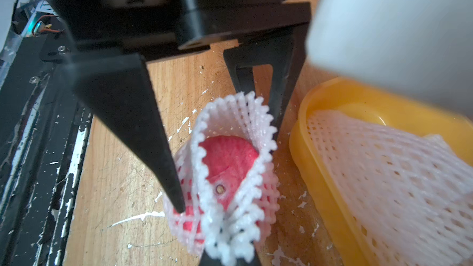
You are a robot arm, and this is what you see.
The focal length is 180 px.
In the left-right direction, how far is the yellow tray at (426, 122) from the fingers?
Roughly 20.7 centimetres to the right for the yellow tray at (426, 122).
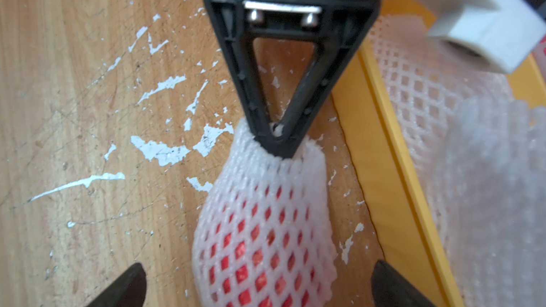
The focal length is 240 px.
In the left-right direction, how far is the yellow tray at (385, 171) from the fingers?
Roughly 8.2 centimetres to the right for the yellow tray at (385, 171).
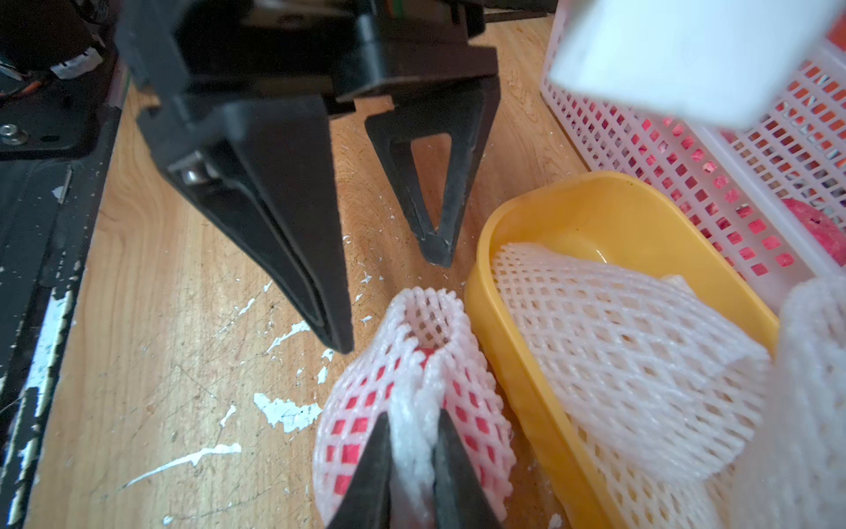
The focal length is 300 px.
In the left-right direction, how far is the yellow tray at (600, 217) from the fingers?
Roughly 14.8 centimetres to the right for the yellow tray at (600, 217).
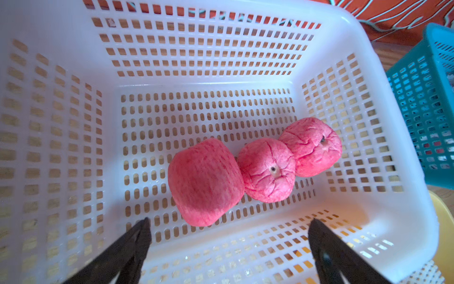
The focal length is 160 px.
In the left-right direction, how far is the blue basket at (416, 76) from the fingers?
Roughly 29.8 centimetres to the right for the blue basket at (416, 76).
